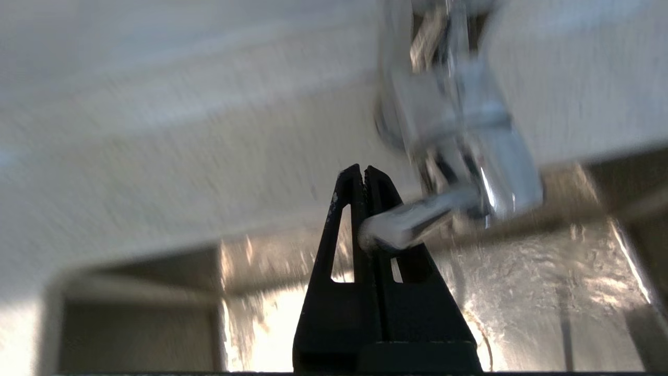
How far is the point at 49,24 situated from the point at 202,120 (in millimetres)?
104

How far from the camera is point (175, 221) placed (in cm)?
22.4

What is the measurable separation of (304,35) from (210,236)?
0.467ft

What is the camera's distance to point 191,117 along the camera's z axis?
0.820 ft

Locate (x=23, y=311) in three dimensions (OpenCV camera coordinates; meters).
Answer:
(-0.199, 0.077, 0.216)

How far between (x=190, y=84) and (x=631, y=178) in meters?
0.384

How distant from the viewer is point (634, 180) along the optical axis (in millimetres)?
309

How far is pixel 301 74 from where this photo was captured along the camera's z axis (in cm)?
23.7

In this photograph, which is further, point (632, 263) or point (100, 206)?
point (632, 263)

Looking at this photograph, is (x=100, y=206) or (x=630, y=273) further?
(x=630, y=273)

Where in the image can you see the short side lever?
(412, 221)

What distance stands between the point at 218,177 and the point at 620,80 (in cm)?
27.1

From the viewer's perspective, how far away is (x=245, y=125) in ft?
0.804

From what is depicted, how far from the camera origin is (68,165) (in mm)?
252

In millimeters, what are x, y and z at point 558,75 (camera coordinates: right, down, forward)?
(147, -77, 223)

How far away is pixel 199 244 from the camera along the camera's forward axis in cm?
21.6

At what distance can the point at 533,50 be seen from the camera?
0.232 m

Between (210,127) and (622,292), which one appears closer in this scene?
(210,127)
